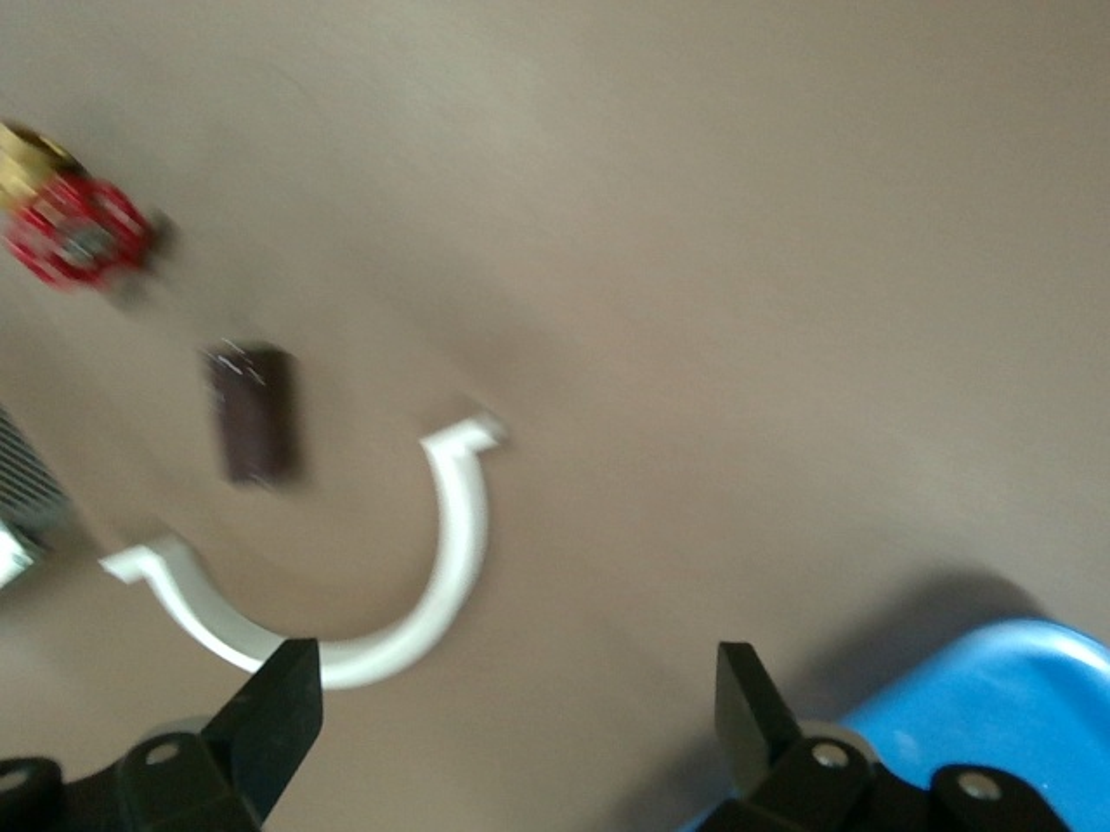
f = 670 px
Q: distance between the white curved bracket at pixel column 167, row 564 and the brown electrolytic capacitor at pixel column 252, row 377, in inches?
About 4.0 inches
